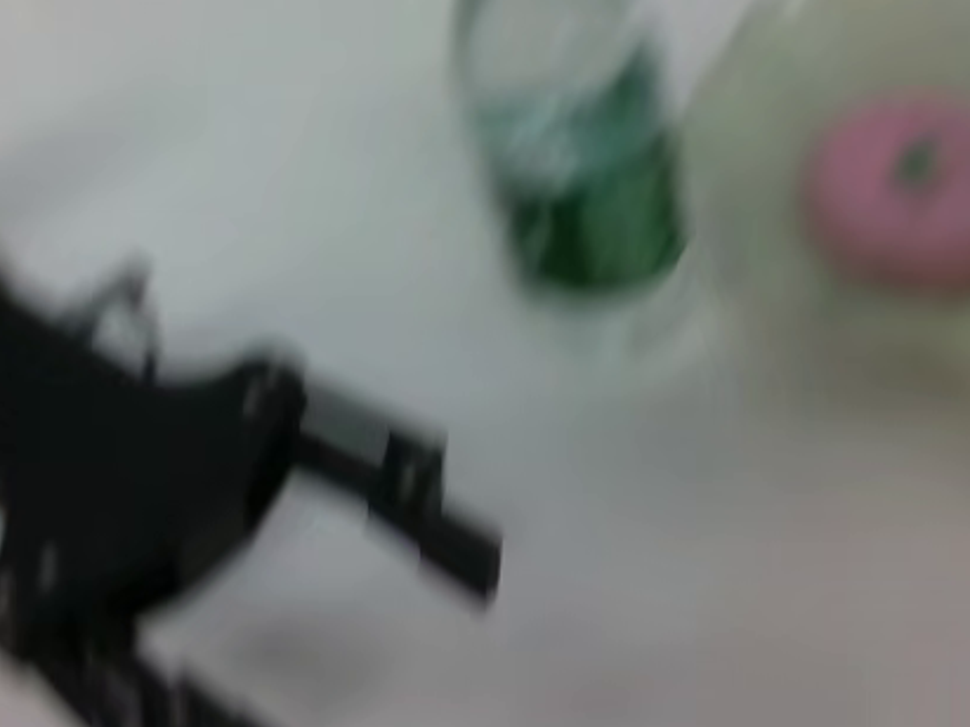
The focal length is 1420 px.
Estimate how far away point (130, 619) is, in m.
0.293
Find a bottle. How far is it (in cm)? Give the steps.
Pixel: (560, 55)
Edge pixels: (458, 94), (654, 31)
Span in pixels = sqrt((654 - 458)**2 + (94 - 31)**2) = 206 px
Real span ~ 5.7 cm
Depth = focal length * real span / span in pixels = 1420 * 5.7 / 206 = 39.3 cm
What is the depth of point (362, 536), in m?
0.422
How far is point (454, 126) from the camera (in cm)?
55.5
